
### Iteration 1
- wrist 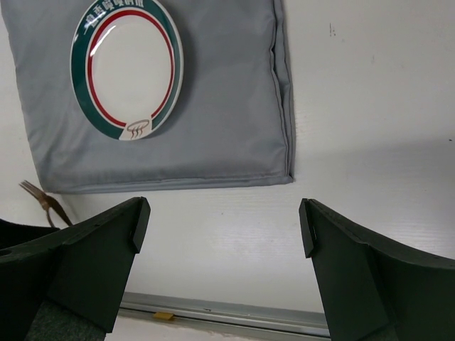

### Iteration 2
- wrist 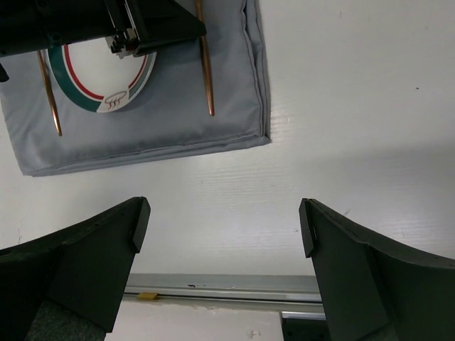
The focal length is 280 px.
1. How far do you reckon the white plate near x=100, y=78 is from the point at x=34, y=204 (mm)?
About 287 millimetres
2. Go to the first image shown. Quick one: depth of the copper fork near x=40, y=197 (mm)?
About 509 millimetres
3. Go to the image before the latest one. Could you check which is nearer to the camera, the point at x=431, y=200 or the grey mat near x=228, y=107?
The point at x=431, y=200
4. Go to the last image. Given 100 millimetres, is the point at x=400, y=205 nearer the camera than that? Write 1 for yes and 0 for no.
0
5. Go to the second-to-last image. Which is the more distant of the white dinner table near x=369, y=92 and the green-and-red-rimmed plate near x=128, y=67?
The green-and-red-rimmed plate
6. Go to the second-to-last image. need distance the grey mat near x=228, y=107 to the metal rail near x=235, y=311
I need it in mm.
About 290 millimetres
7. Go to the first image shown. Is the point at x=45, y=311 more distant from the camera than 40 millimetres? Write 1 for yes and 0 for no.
1
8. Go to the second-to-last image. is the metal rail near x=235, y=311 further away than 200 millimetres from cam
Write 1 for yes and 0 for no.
1
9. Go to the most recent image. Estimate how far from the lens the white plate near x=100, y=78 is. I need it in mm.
About 411 millimetres
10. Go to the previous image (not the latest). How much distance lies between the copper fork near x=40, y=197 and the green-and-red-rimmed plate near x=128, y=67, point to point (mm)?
About 306 millimetres
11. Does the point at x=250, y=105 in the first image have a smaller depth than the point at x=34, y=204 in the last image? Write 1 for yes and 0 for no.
1
